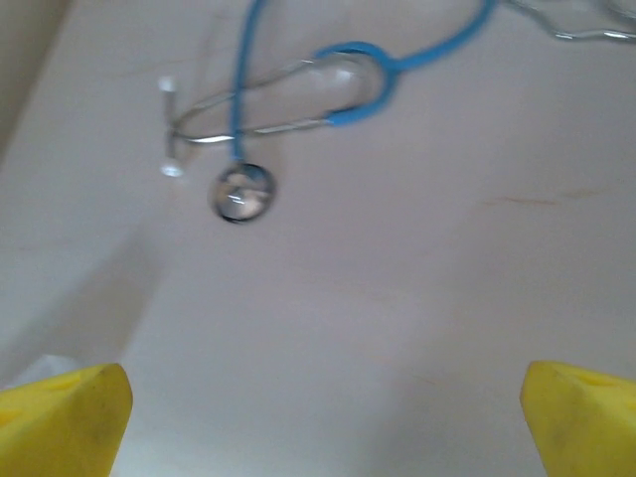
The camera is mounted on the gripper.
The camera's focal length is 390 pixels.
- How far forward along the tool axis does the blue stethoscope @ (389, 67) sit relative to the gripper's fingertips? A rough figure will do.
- about 24 cm
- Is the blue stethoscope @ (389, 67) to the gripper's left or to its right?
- right
